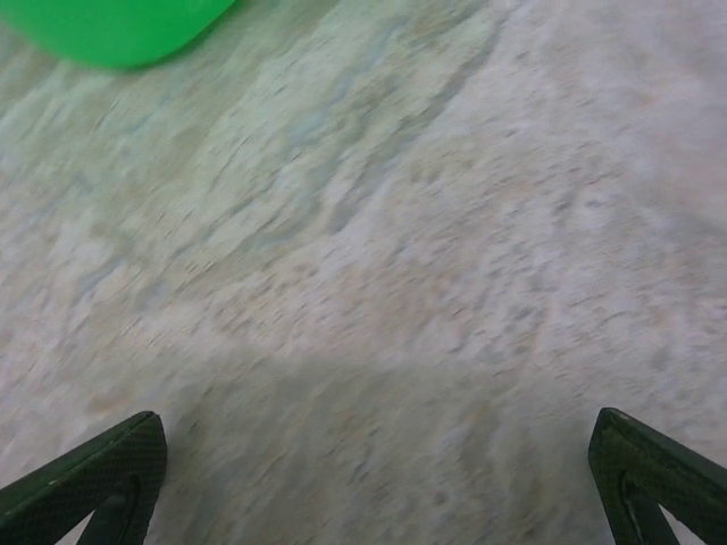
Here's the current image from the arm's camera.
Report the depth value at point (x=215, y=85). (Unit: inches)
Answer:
It's 5.4 inches away.
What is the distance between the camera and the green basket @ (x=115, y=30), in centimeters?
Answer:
Estimated at 11.9 centimeters.
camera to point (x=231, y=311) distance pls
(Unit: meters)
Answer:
I'd estimate 0.110 meters.
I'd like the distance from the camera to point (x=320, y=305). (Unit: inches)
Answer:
Depth: 4.3 inches.
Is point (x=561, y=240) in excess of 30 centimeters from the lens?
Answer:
no
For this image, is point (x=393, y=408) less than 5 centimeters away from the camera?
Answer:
no
